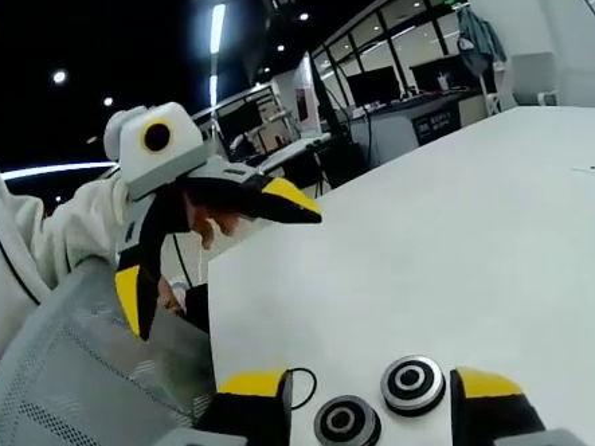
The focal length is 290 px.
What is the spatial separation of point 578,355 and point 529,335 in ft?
0.142

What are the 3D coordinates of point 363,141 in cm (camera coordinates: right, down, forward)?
(57.6, -74.7, 247.6)

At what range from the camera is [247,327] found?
326 mm

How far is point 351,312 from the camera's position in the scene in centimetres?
26.8

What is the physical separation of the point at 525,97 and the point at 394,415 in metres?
2.415

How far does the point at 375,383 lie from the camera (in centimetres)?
18.1

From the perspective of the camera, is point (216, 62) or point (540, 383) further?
point (216, 62)

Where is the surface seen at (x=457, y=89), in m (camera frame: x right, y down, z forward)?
(1.296, -1.189, 1.972)

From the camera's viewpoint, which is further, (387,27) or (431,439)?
(387,27)

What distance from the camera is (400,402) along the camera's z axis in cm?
14.2

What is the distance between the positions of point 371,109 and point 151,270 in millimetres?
2794

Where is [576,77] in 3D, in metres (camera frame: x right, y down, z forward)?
(1.091, -0.660, 0.627)

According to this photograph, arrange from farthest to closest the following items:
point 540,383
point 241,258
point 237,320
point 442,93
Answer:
point 442,93, point 241,258, point 237,320, point 540,383

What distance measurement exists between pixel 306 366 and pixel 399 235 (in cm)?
21.1

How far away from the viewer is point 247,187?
203 millimetres

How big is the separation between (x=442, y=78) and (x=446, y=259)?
2473 mm

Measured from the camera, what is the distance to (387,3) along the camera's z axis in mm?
3065

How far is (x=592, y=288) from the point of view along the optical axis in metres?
0.130

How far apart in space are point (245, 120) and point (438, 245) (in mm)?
3766

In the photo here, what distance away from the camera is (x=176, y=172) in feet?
0.738

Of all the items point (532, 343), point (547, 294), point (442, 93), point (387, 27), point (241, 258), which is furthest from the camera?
point (387, 27)

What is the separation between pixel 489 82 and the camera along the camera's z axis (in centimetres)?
180.4

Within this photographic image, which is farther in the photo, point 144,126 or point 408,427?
point 144,126
